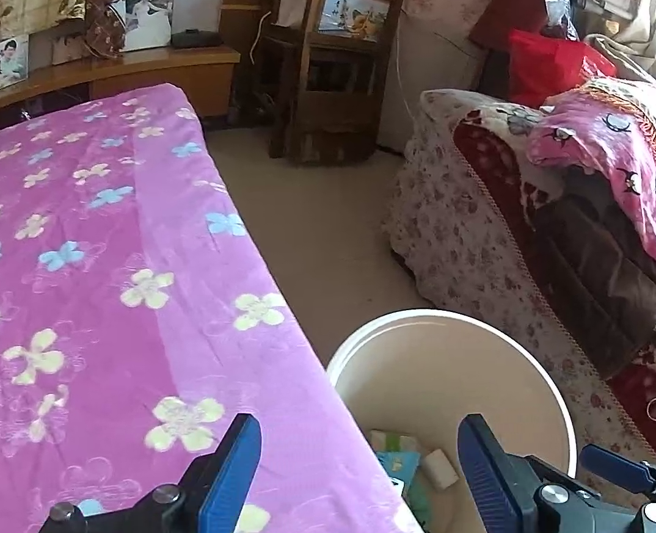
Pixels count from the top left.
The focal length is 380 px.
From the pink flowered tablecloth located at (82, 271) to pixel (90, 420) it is 127 millimetres.
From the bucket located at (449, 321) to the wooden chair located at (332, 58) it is 1216 millimetres.
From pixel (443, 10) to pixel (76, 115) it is 1386 millimetres.
